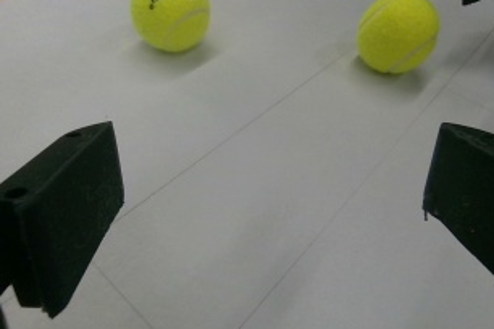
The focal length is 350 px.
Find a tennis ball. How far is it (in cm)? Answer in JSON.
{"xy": [397, 31], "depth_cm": 27.7}
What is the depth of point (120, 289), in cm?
17.5
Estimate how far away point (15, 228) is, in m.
0.062
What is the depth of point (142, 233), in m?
0.197
